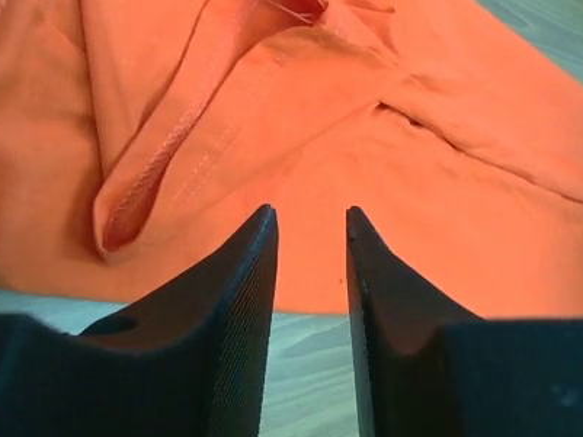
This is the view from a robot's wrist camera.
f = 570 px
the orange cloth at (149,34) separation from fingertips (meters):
0.103
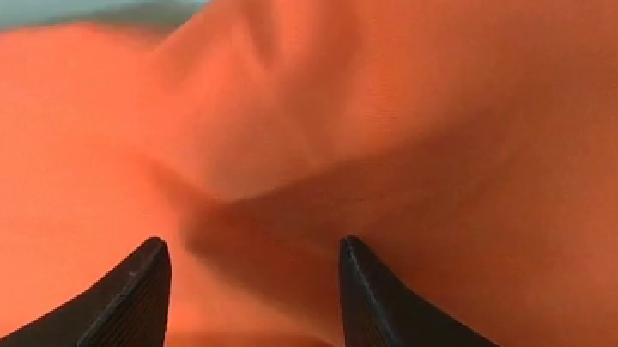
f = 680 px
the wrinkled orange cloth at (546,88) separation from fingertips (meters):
0.070
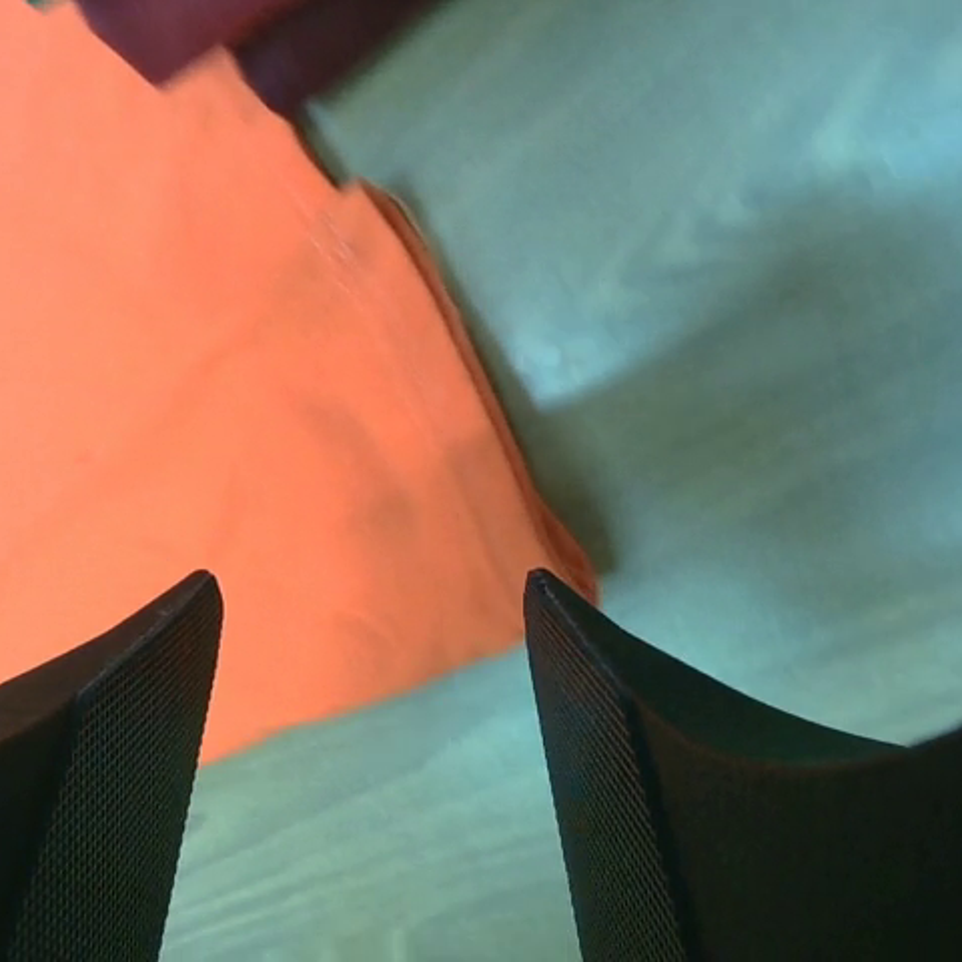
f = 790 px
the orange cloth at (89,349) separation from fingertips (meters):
0.160
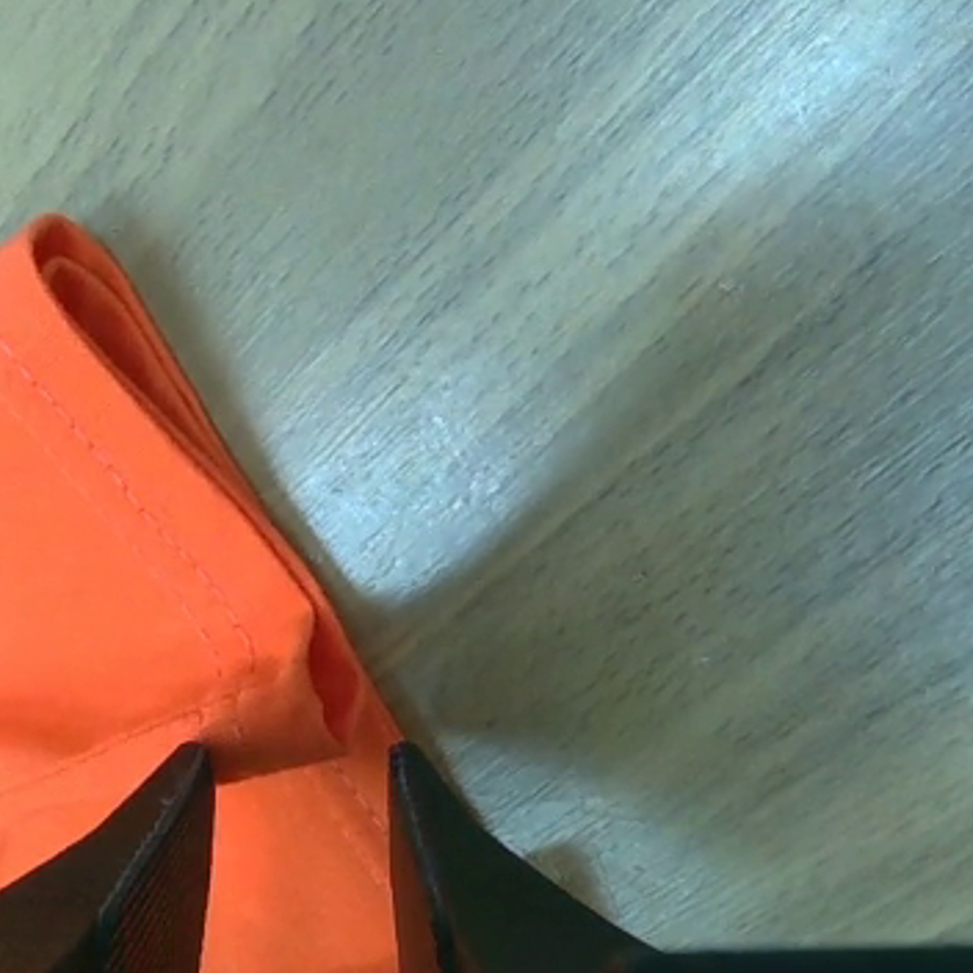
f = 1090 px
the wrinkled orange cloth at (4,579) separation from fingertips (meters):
0.063
